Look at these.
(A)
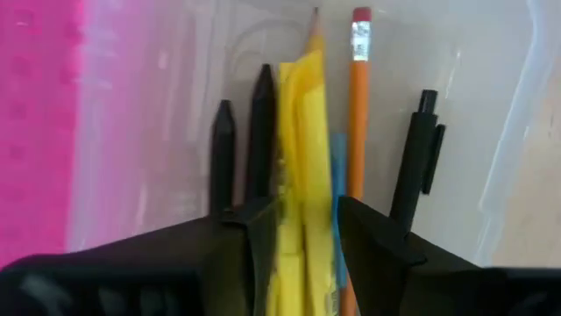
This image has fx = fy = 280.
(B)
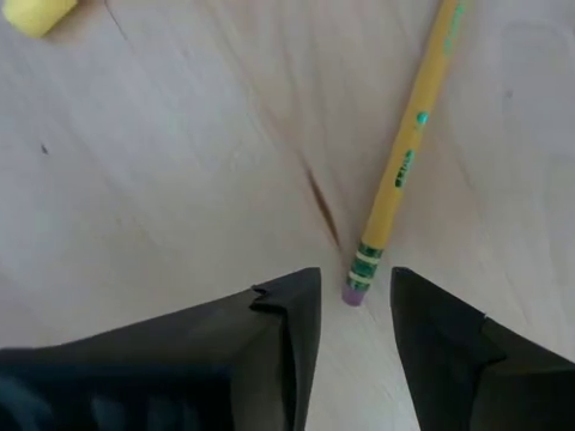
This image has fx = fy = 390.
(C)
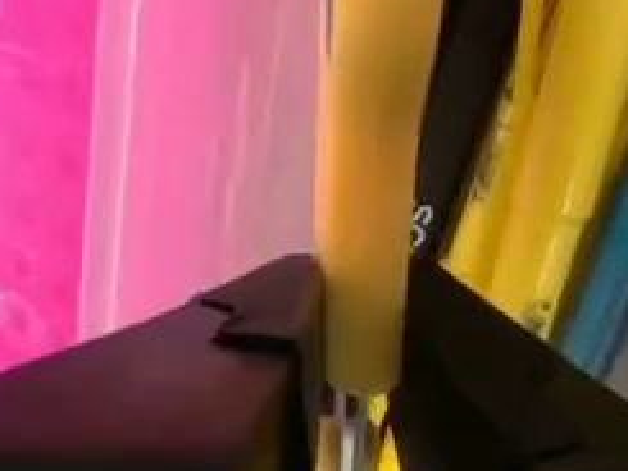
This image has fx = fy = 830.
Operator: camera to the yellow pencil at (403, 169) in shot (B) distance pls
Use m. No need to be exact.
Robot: 0.11 meters
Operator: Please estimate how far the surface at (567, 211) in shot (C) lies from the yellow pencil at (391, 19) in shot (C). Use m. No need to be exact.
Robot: 0.05 meters
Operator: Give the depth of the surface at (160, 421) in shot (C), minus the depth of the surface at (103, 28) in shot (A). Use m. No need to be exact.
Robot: -0.05 meters
